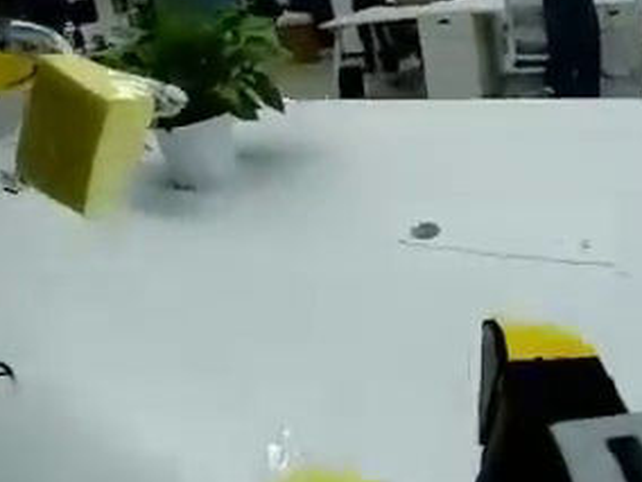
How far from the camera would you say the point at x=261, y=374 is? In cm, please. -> 44.5 centimetres.
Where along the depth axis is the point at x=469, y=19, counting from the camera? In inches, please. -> 107.6 inches.
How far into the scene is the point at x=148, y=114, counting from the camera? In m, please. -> 0.263 metres.
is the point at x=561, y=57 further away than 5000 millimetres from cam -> Nope.
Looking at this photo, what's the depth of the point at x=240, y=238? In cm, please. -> 68.1 centimetres.
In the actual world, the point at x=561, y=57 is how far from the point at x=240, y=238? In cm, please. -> 244.0 centimetres.
